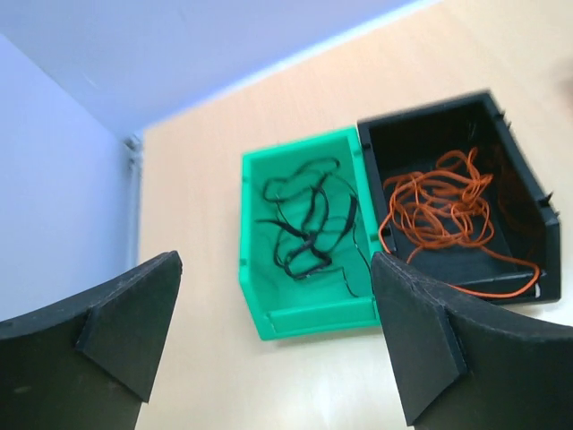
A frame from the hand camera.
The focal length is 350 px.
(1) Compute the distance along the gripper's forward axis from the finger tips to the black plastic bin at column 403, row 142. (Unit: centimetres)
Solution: Looks like 19.4 centimetres.
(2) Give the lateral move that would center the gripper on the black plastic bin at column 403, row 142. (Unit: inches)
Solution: About 4.7 inches right.
